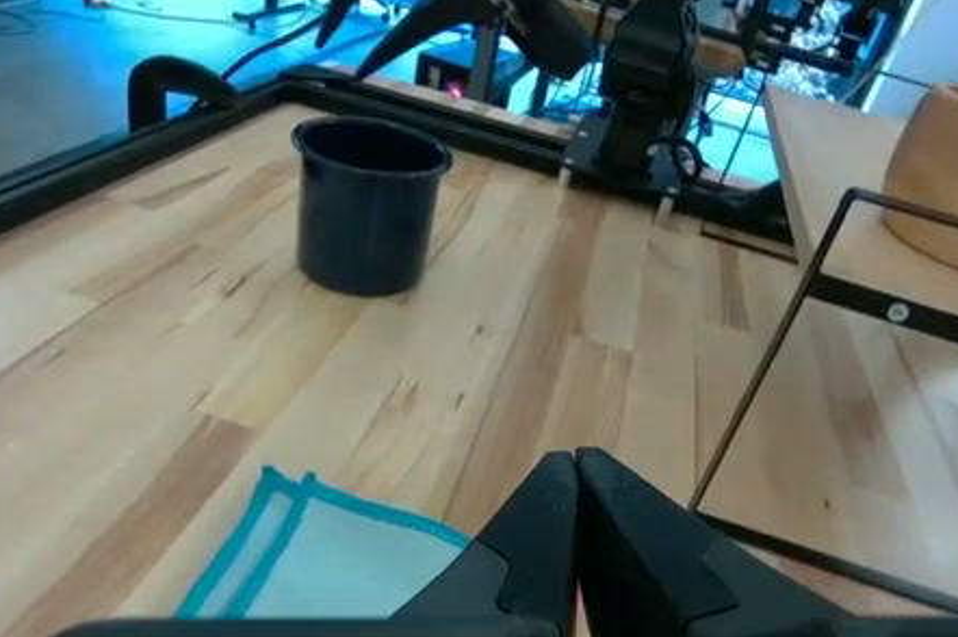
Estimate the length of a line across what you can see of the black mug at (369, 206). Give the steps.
Actual size ≈ 8.5 cm
Edges: (300, 206), (434, 206)
Size in the image = 434 - 300 = 134 px
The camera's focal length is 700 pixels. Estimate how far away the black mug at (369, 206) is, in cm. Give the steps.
Depth = focal length × actual size / size in the image = 700 × 8.5 / 134 = 44.4 cm
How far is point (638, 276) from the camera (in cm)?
58.4
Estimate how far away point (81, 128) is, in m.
2.571
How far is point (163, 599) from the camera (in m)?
0.266
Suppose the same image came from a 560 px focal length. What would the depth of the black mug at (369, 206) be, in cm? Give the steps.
Depth = focal length × actual size / size in the image = 560 × 8.5 / 134 = 35.5 cm
